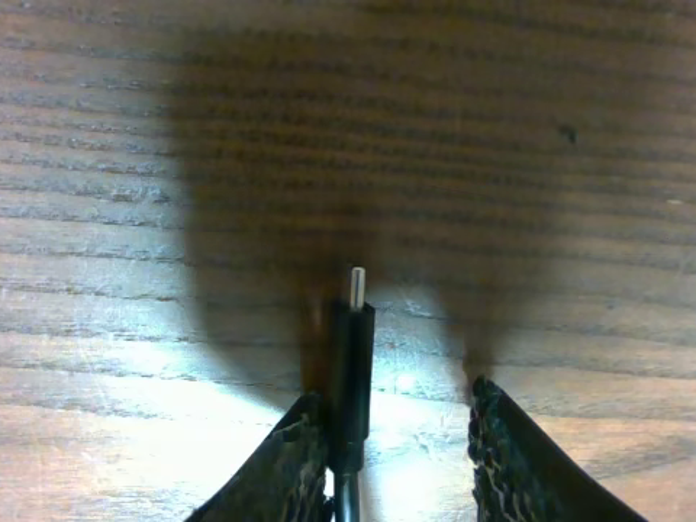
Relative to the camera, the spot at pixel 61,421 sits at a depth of 3.8 inches.
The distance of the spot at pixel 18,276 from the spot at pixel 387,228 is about 2.5 inches.
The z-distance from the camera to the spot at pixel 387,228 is 3.2 inches.
